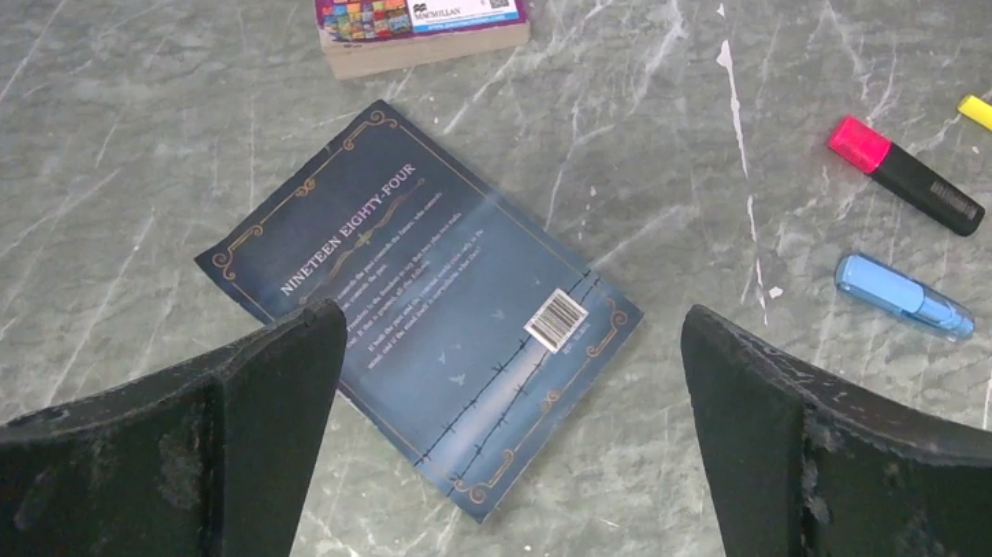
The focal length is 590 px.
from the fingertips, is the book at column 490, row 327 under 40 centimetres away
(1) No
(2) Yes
(2)
